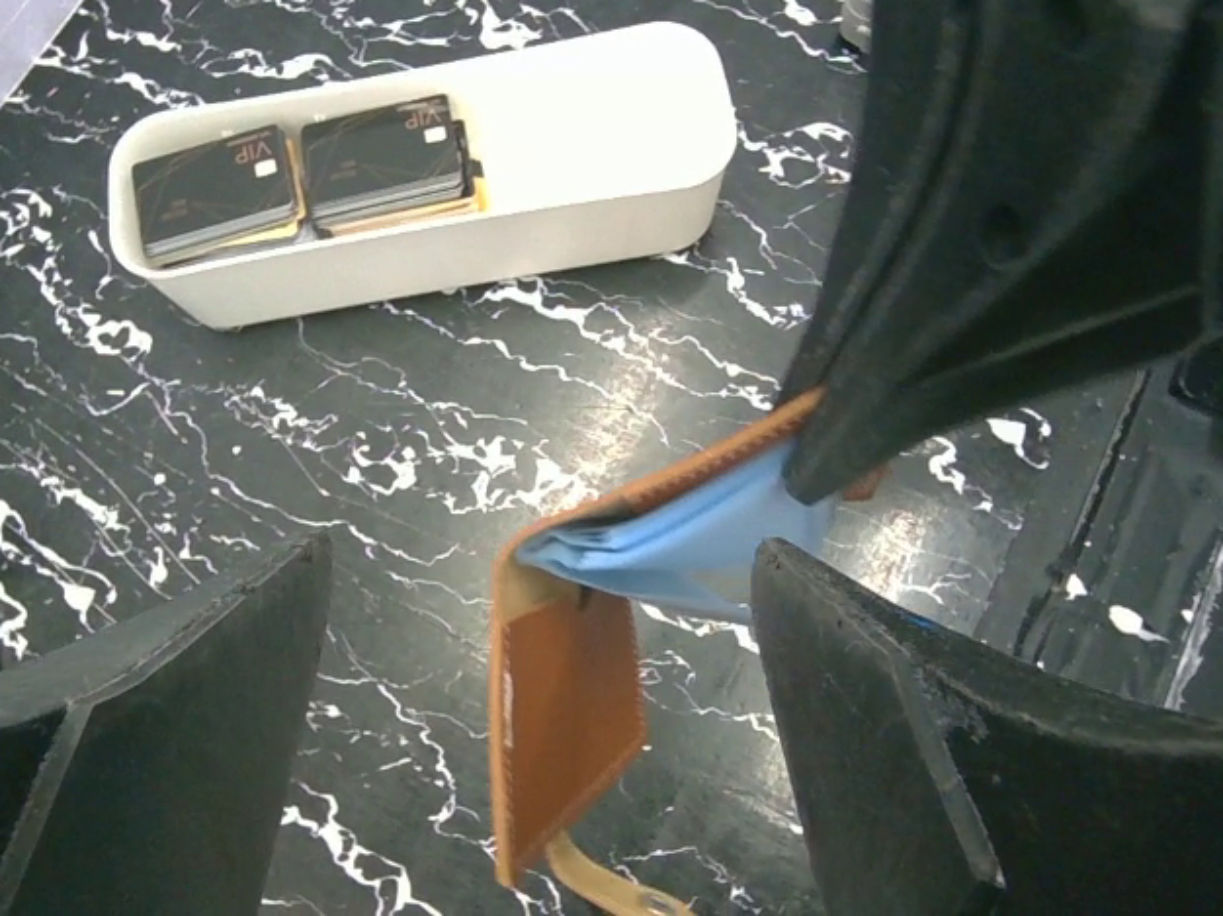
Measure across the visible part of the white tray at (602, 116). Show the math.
Physical size ≈ 12.6 cm
Edges: (402, 70), (442, 289)
Size in pixels = √((442 − 402)² + (289 − 70)²) = 223 px
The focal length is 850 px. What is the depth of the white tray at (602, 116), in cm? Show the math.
Depth = focal length × physical size / size in pixels = 850 × 12.6 / 223 = 48.0 cm
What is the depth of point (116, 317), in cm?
52.7
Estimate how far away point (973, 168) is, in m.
0.119
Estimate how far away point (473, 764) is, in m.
0.444
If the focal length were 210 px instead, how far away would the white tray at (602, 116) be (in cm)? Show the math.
Depth = focal length × physical size / size in pixels = 210 × 12.6 / 223 = 11.9 cm
